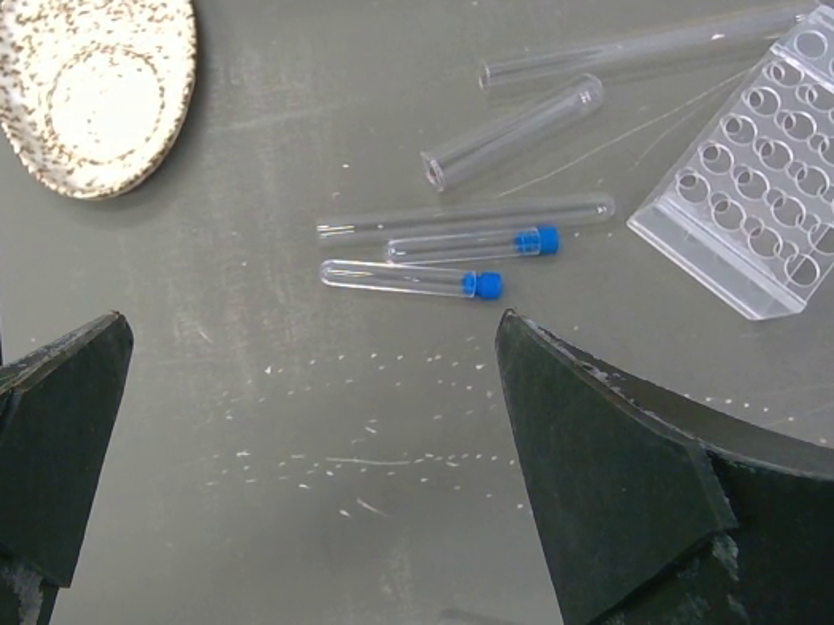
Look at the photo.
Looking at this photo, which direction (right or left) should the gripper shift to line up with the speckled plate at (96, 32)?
left

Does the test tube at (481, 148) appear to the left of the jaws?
no

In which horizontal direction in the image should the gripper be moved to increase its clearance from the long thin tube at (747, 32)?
left

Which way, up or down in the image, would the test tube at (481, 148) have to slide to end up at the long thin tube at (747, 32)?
up

